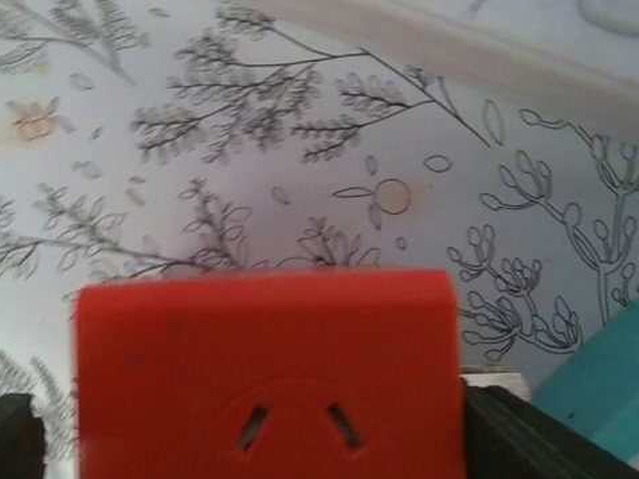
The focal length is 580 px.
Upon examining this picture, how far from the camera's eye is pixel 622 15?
12.0 cm

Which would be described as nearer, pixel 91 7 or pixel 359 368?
pixel 359 368

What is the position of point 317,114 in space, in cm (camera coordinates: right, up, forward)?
(-0.1, 3.2, 14.7)

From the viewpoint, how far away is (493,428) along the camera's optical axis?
81mm

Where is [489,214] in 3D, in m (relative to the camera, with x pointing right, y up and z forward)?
(0.041, 0.006, 0.148)

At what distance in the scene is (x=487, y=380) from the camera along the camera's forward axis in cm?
14.4

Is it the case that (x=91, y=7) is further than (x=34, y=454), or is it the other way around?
(x=91, y=7)

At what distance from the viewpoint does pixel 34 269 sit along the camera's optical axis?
143 millimetres

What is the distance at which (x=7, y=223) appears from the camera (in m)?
0.142

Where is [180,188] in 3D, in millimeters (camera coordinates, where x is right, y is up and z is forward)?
(-36, 13, 145)

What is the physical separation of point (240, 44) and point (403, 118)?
4.6 centimetres

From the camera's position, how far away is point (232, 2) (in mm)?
146

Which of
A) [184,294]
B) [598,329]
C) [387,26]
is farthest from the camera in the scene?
[598,329]

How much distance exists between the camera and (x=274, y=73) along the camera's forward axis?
0.481 feet

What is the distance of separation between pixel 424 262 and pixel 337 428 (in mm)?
71

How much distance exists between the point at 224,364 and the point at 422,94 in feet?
0.308

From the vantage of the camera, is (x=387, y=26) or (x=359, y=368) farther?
(x=387, y=26)

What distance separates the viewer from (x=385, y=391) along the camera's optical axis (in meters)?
0.085

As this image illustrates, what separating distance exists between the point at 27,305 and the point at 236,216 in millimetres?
60

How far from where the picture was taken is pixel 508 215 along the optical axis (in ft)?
0.487

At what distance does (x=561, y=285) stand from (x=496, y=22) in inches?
2.61

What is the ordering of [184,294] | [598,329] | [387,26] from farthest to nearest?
[598,329], [387,26], [184,294]

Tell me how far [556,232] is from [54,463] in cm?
13.9
